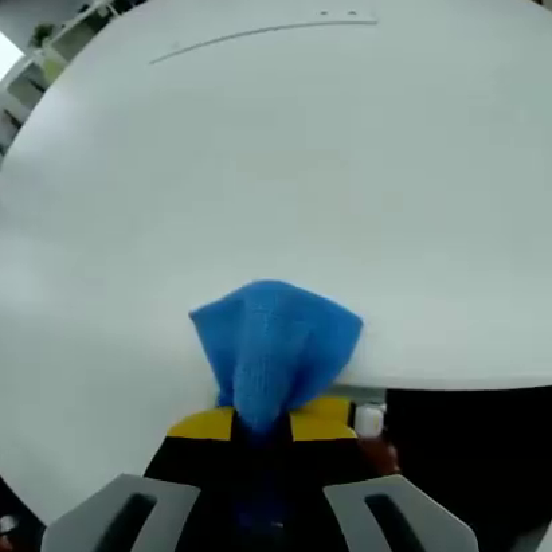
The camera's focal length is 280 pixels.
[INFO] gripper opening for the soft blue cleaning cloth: 2.2 inches
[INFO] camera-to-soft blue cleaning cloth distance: 4.0 inches
